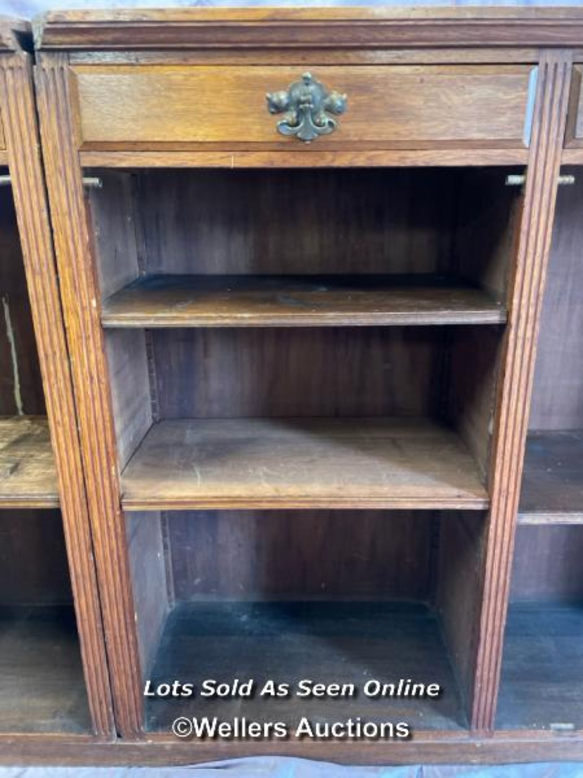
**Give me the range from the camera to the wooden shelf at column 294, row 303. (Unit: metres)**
1.0

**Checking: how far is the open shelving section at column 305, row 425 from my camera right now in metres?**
1.3

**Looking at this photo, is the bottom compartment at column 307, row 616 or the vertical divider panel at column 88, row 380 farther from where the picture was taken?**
bottom compartment

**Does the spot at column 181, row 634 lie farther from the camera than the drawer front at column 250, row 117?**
yes

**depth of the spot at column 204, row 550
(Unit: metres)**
1.4

